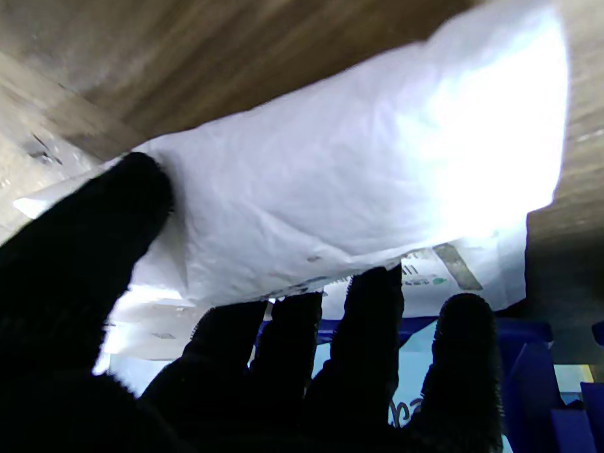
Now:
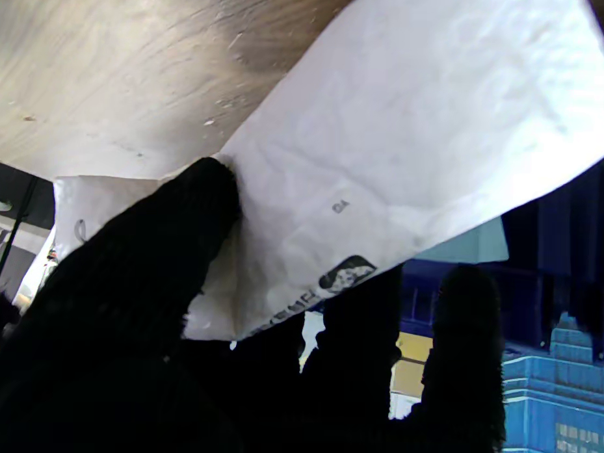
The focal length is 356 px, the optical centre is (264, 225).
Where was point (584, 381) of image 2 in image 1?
out of view
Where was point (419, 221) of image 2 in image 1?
moved
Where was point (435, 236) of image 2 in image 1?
moved
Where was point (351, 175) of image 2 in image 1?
moved
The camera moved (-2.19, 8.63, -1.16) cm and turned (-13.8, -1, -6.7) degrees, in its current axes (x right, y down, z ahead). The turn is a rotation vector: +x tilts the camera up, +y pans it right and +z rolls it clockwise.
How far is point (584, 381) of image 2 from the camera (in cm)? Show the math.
In image 1: out of view, so can't triangulate
Estimated depth: about 35.7 cm
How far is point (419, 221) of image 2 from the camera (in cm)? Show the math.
In image 1: it moved, so can't triangulate
Estimated depth: about 7.7 cm
